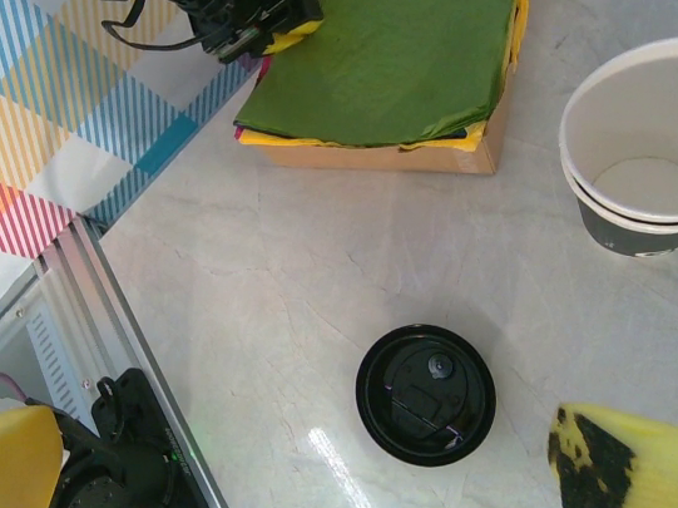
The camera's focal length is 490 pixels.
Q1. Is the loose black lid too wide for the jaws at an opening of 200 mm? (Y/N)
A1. N

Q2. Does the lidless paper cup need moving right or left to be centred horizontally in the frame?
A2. left

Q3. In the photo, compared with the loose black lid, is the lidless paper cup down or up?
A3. up

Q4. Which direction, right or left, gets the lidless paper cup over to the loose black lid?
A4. left

